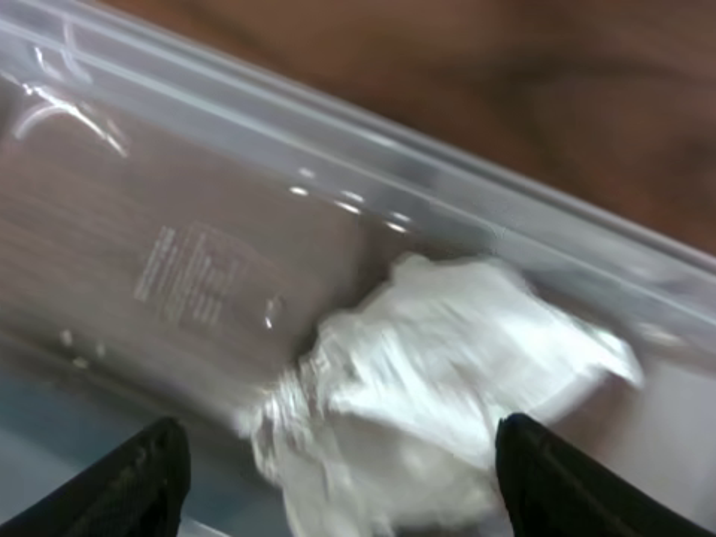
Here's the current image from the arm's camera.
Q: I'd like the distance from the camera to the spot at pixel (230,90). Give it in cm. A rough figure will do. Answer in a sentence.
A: The depth at the spot at pixel (230,90) is 22 centimetres.
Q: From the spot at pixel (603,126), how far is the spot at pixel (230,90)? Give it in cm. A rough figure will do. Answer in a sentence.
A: Measured in 3D, the distance from the spot at pixel (603,126) to the spot at pixel (230,90) is 17 centimetres.
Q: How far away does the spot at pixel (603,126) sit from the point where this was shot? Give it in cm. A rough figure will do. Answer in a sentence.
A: The spot at pixel (603,126) lies at roughly 22 centimetres from the camera.
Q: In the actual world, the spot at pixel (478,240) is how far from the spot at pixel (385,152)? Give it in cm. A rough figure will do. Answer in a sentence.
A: The 3D distance between the spot at pixel (478,240) and the spot at pixel (385,152) comes to 6 centimetres.
